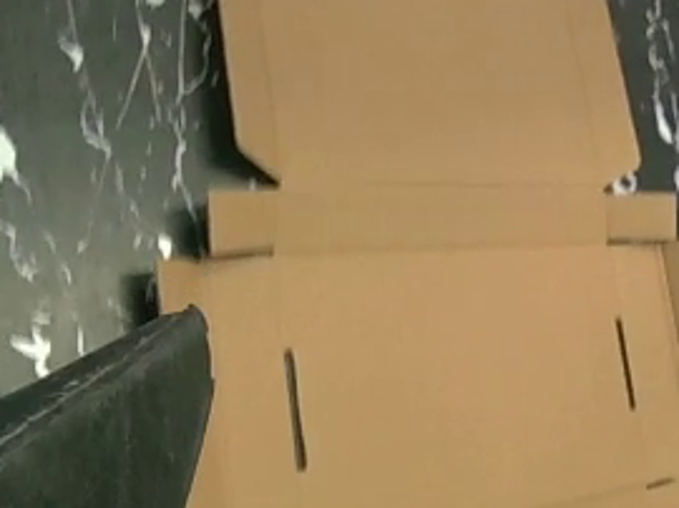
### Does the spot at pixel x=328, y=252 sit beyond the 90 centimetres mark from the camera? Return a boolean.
false

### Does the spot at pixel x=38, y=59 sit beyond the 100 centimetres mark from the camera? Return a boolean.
false

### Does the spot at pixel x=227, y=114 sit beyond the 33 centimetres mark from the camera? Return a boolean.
true

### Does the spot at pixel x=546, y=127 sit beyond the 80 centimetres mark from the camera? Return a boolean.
false

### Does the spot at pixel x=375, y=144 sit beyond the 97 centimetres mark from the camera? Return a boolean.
false

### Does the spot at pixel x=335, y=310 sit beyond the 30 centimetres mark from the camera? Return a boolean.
true

